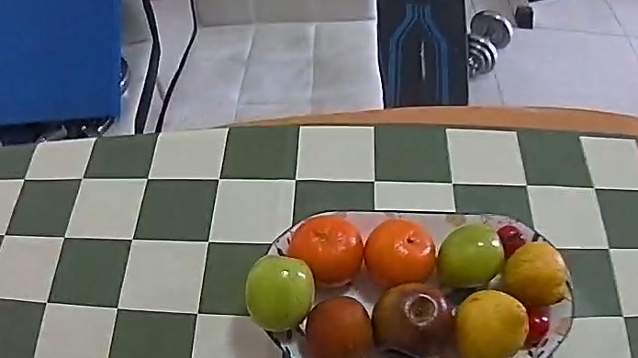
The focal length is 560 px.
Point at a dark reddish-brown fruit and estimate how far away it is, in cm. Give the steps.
Position in the image: (339, 330)
Endpoints: (308, 317), (371, 348)
Size in the image = √((371 − 308)² + (348 − 317)²) = 70 px
Physical size ≈ 5.6 cm
Distance = focal length × physical size ÷ size in the image = 560 × 5.6 ÷ 70 = 44.8 cm
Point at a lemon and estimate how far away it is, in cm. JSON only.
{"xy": [533, 272], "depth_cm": 44.8}
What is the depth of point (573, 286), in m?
0.508
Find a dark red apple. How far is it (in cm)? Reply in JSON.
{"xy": [412, 319], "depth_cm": 42.8}
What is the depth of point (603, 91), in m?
1.673
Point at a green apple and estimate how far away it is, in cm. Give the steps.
Position in the image: (469, 256)
Endpoints: (437, 260), (503, 250)
Size in the image = √((503 − 437)² + (260 − 250)²) = 67 px
Physical size ≈ 5.8 cm
Distance = focal length × physical size ÷ size in the image = 560 × 5.8 ÷ 67 = 48.5 cm
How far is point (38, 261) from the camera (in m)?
0.529
